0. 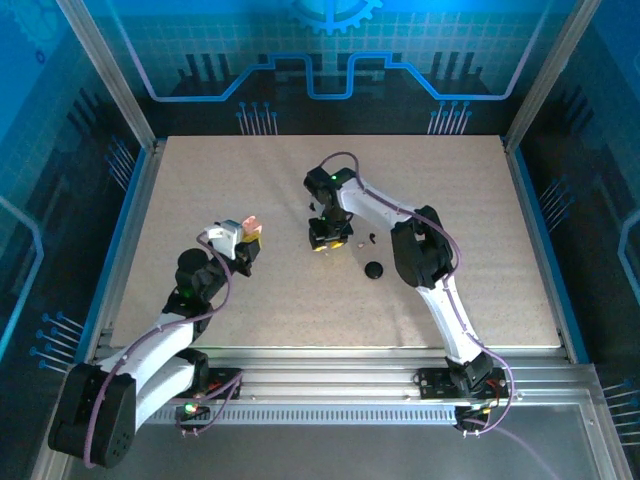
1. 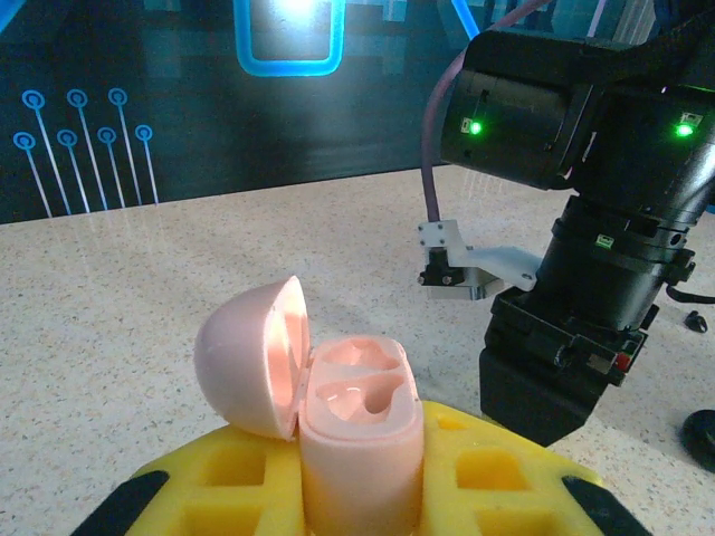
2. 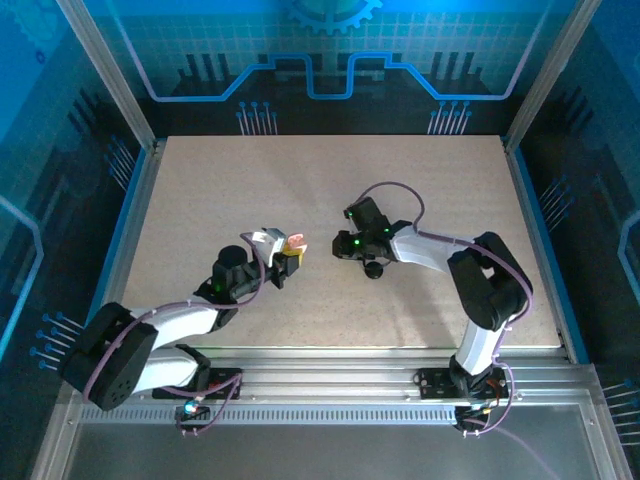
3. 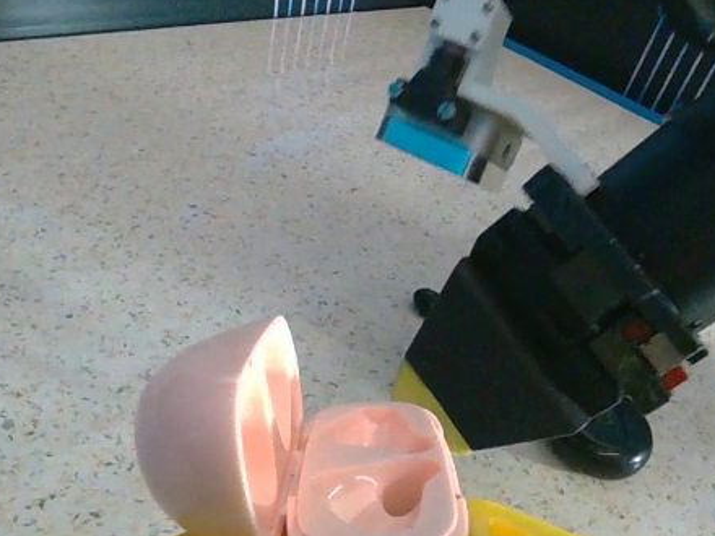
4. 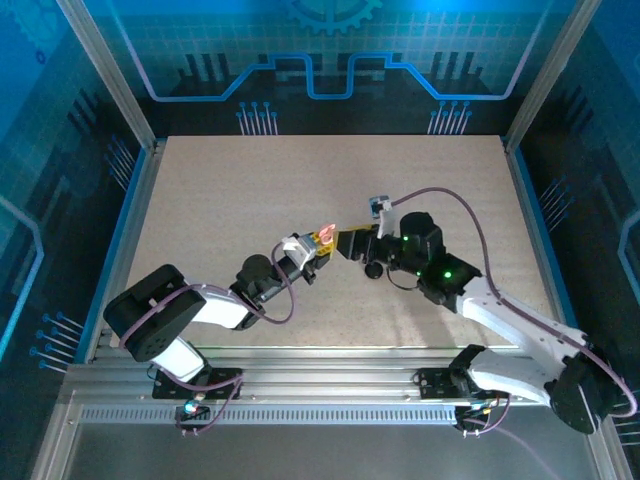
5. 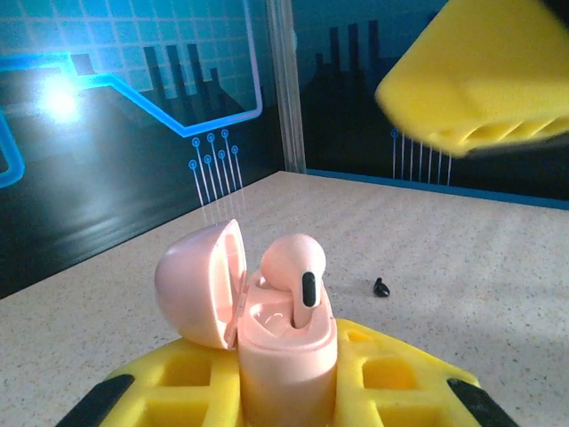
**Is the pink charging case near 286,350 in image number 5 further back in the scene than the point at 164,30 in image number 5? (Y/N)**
N

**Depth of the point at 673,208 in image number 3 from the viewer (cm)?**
16.9 centimeters

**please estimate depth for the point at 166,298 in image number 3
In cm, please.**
31.5 centimeters

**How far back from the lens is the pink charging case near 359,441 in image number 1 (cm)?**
6.1 centimeters

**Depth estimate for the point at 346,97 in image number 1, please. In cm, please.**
57.5 centimeters

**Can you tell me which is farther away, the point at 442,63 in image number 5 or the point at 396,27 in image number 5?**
the point at 396,27 in image number 5

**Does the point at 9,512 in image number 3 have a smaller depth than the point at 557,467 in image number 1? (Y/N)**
N

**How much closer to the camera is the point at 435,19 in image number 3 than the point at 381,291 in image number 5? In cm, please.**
17.9 centimeters

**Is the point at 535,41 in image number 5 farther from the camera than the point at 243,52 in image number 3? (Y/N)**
N

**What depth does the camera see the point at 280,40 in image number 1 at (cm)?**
50.0 centimeters

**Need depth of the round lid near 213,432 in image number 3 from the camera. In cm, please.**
6.2 centimeters

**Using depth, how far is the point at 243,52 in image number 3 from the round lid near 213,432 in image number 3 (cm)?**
56.4 centimeters

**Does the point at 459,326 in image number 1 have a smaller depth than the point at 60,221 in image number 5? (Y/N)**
Y

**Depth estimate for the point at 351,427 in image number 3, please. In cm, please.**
9.0 centimeters

